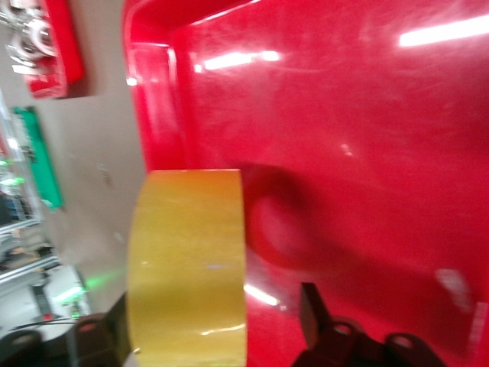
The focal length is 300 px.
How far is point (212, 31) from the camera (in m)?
0.19
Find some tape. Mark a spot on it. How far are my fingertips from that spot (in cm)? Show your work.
Where the fingertips would meet: pixel (226, 292), depth ≈ 16.4 cm
Tape: pixel (187, 259), depth ≈ 11.4 cm
Forward = object depth - fingertip depth = 11.4 - 16.4 = -5.0 cm
Right of the fingertips ≈ -1.2 cm
Down from the fingertips ≈ -3.1 cm
Distance = sqrt(forward^2 + right^2 + down^2) = sqrt((-5.0)^2 + (-1.2)^2 + (-3.1)^2) = 6.0 cm
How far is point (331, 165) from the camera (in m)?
0.15
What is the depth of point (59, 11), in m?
0.37
